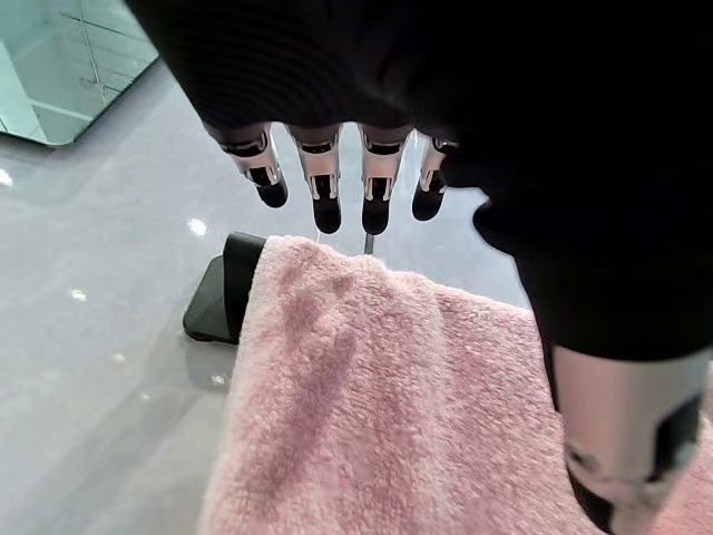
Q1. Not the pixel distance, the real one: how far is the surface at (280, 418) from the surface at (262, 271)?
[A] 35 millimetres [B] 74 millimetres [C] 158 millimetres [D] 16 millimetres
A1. B

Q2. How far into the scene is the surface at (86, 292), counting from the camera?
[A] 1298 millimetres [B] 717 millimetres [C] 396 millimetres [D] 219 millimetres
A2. D

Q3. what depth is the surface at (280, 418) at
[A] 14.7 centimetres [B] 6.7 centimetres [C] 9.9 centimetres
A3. A

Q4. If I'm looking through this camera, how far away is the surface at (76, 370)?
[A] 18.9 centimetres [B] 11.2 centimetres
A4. A

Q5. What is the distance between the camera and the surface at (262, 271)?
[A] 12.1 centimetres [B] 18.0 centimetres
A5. B

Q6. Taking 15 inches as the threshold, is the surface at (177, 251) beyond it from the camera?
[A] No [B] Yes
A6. A

